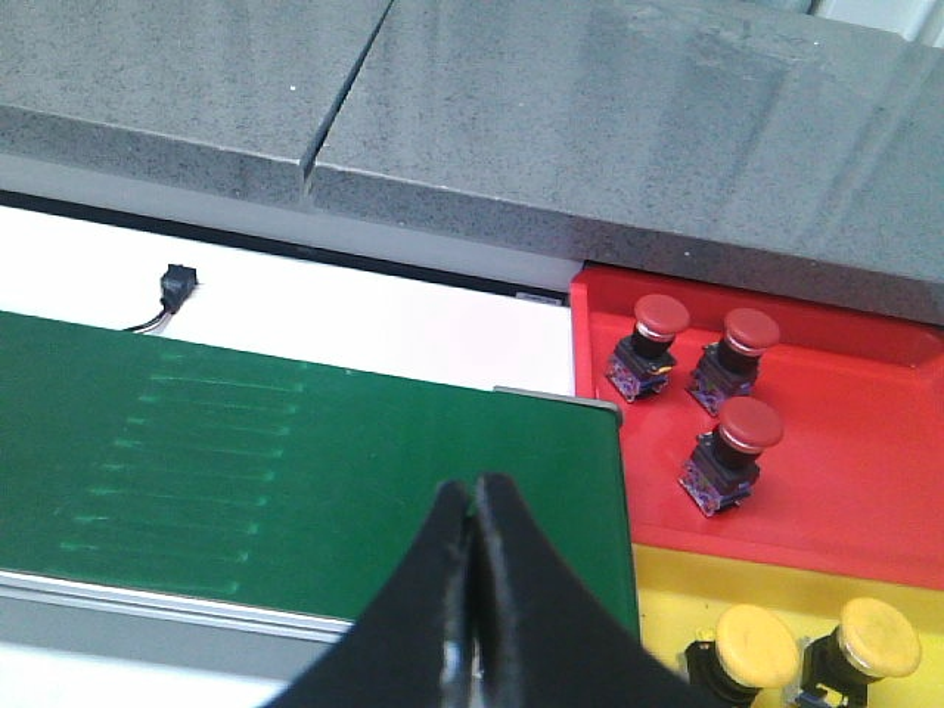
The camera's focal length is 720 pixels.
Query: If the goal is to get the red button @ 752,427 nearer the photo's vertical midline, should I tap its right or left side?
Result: Right.
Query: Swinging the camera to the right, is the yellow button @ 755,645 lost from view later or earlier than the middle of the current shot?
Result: Later.
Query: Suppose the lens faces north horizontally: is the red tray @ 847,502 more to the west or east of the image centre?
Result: East.
